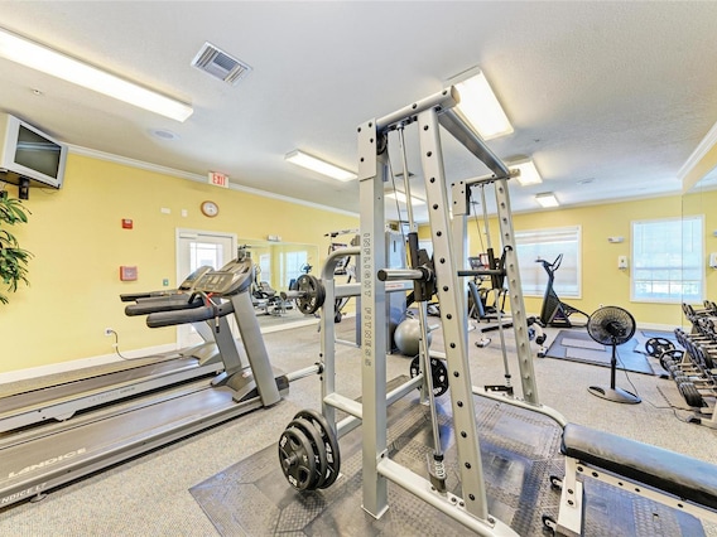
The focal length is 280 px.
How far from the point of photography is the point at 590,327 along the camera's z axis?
9.07ft

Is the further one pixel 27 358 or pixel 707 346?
pixel 27 358

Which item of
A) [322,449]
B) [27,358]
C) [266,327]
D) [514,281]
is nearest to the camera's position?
[322,449]

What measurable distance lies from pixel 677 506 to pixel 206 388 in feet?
11.0

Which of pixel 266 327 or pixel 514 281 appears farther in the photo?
pixel 266 327

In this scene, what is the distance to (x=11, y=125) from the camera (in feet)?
10.1

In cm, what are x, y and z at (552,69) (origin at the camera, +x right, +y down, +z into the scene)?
(158, -161, 217)

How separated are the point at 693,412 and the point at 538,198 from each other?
180 inches

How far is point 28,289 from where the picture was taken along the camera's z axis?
11.7 ft

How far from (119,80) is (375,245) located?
2.74m

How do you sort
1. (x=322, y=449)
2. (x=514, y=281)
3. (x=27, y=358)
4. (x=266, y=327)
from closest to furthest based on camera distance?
(x=322, y=449) → (x=514, y=281) → (x=27, y=358) → (x=266, y=327)

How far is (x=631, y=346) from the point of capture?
168 inches

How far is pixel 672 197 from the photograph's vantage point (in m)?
5.35

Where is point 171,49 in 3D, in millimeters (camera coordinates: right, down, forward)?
(-1366, -1610, 2139)

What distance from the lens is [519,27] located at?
1797 millimetres

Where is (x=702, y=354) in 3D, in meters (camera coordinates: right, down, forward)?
(3.35, 0.84, 2.53)

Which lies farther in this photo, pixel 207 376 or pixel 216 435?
pixel 207 376

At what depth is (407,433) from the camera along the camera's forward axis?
7.15 feet

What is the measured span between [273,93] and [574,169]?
454cm

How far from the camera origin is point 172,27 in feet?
6.39

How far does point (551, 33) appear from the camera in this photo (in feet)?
6.03

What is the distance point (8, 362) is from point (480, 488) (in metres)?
5.10

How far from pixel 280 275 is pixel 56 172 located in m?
4.18
